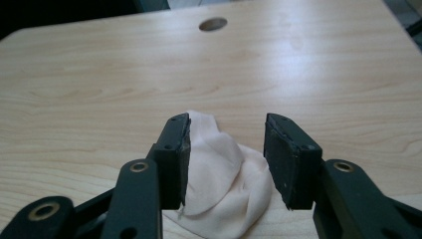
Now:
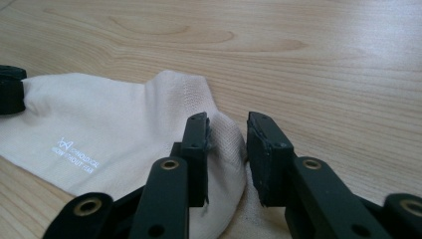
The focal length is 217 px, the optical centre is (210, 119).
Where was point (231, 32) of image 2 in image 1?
[100, 89]
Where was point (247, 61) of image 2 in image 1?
[105, 102]
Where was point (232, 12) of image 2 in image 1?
[103, 79]
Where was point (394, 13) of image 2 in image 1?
[172, 70]
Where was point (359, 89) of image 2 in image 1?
[149, 105]
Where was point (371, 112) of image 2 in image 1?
[150, 113]
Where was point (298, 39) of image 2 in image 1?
[130, 88]
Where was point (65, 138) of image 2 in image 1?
out of view
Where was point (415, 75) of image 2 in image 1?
[170, 95]
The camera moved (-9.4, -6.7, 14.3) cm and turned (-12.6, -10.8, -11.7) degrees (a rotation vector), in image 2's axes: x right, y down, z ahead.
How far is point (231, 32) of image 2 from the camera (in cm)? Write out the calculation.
Same point in image 1: (100, 89)
Lens distortion: small
With the camera's turn undone = (100, 89) rotated by (12.6, 10.8, 11.7) degrees = (155, 24)
Disparity in x = 155 - 231 = -76 px
Pixels from centre = 155 - 210 = -55 px
Depth = (focal length * move right - pixels from centre * move ahead) / disparity = (217 * (-9.4) - (-55) * 14.3) / (-76) = (-2039.8 - (-786.5)) / (-76) = -1253.3 / (-76) = 16.5 cm
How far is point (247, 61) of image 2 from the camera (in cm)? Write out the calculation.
Same point in image 1: (105, 102)
Lens distortion: small
With the camera's turn undone = (105, 102) rotated by (12.6, 10.8, 11.7) degrees = (158, 39)
Disparity in x = 158 - 247 = -89 px
Pixels from centre = 158 - 210 = -52 px
Depth = (focal length * move right - pixels from centre * move ahead) / disparity = (217 * (-9.4) - (-52) * 14.3) / (-89) = (-2039.8 - (-743.6)) / (-89) = -1296.2 / (-89) = 14.6 cm
